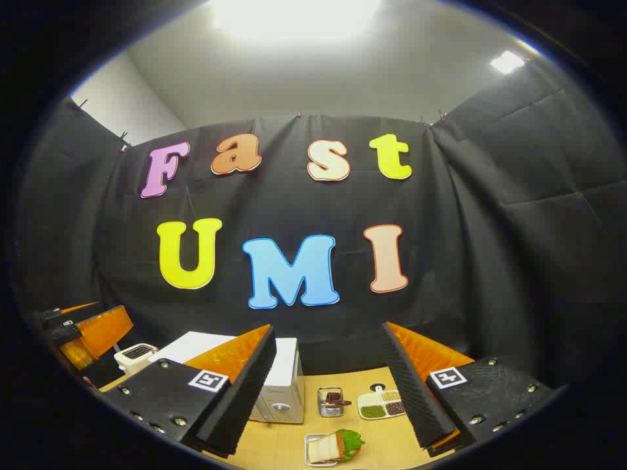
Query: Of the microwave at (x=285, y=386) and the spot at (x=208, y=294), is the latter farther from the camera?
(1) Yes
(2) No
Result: 1
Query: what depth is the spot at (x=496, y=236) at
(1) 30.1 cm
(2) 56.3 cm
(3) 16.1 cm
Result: 2
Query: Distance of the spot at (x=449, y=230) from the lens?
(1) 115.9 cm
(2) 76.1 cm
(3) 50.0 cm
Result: 2
